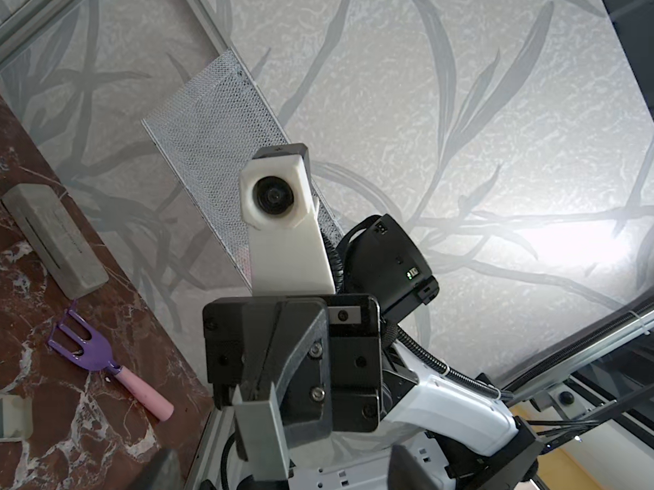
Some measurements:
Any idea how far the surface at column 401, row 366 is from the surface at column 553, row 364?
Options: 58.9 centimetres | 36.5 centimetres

58.9 centimetres

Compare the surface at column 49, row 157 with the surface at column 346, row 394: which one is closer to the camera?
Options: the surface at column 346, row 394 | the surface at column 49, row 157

the surface at column 346, row 394

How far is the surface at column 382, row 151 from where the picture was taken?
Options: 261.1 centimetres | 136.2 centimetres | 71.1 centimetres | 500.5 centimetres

71.1 centimetres

